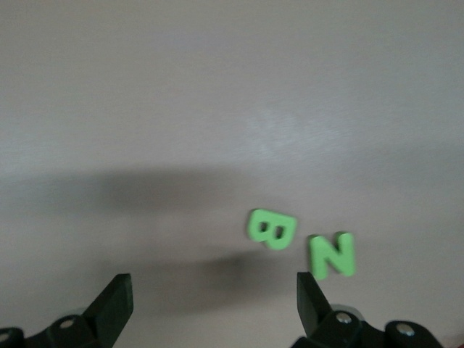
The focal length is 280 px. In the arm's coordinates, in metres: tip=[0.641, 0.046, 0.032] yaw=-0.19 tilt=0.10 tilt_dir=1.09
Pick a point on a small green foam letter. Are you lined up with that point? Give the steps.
Small green foam letter: at (322, 253)
Where the gripper would land: (216, 256)
Gap right in the image: about 0.075 m
Gap up in the image: about 0.001 m
Image right, in the arm's axes = (cos(yaw), sin(yaw)) = (cos(-0.19), sin(-0.19)) = (0.982, -0.189)
Image up, in the arm's axes = (-sin(yaw), cos(yaw)) = (0.189, 0.982)
Move = gap right * image right + gap up * image up = 0.075 * (0.982, -0.189) + 0.001 * (0.189, 0.982) = (0.074, -0.013) m
Target = tip + move = (0.641, 0.046) + (0.074, -0.013) = (0.715, 0.033) m
Distance to move = sqrt(0.074^2 + (-0.013)^2) = 0.075 m
Lined up (within 0.02 m)? 0.075 >= 0.02, so no
